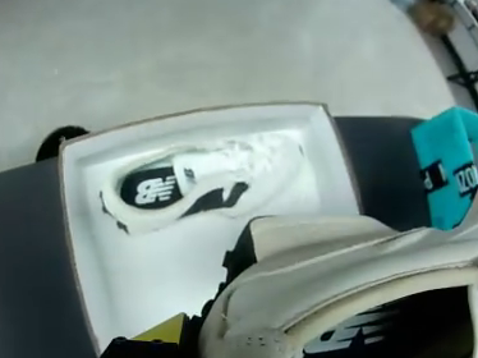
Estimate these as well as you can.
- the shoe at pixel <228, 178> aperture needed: 82 millimeters
